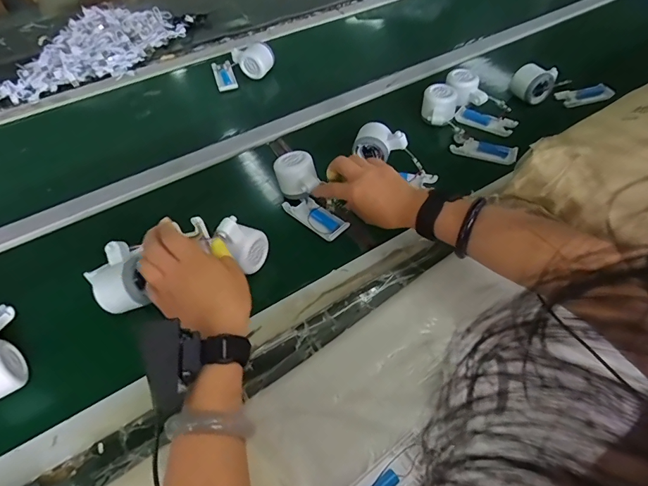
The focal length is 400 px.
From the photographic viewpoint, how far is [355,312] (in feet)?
1.595

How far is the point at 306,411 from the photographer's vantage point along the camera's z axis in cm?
41.6

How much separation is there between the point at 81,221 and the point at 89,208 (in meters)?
0.022

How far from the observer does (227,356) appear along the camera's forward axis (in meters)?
0.353

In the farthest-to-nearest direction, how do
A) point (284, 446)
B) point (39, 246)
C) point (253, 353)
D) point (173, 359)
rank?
1. point (39, 246)
2. point (253, 353)
3. point (284, 446)
4. point (173, 359)

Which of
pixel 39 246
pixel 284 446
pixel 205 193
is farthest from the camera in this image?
pixel 205 193

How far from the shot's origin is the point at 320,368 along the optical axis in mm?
441

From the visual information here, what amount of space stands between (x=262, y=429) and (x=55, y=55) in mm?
867

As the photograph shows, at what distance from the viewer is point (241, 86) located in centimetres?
82.7

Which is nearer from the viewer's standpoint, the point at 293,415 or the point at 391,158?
the point at 293,415

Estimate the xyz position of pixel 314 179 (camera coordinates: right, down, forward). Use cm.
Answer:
(-1.2, -9.0, 56.4)

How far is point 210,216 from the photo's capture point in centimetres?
74.3

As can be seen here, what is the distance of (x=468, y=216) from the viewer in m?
0.423

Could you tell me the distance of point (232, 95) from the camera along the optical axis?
2.702 ft

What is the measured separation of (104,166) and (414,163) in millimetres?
572

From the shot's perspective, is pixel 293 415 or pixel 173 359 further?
pixel 293 415

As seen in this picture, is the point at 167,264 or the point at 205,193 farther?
the point at 205,193

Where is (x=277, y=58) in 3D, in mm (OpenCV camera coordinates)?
(-93, -382, 827)

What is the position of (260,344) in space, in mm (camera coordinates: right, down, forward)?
(-73, 119, 471)

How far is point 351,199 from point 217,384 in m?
0.265

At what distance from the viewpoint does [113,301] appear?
478 mm

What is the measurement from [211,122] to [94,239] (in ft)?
1.045

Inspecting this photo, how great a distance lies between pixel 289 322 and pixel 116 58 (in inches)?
28.98
